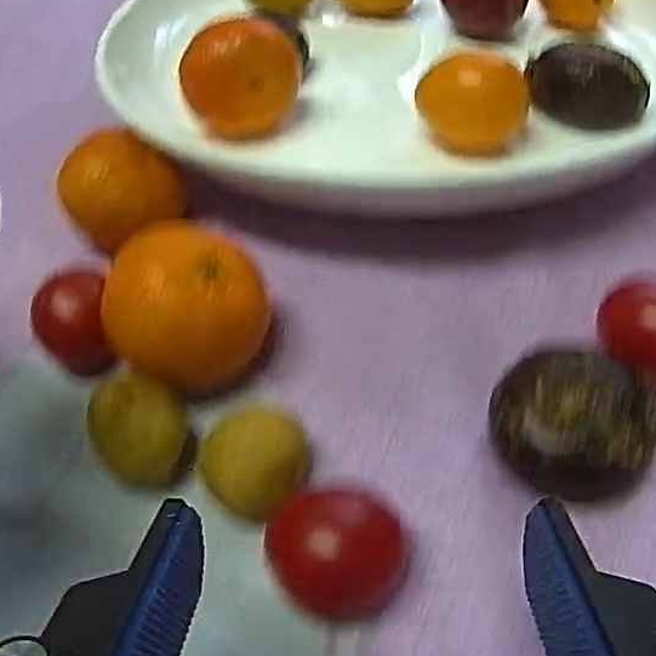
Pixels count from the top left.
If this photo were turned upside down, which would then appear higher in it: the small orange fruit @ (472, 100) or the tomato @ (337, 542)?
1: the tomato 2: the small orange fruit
1
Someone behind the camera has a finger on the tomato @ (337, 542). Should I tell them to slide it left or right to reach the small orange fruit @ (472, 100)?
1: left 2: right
2
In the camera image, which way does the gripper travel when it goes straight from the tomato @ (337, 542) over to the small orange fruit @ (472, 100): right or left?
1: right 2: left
1
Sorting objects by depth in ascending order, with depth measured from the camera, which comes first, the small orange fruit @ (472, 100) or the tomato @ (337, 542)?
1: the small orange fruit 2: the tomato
2
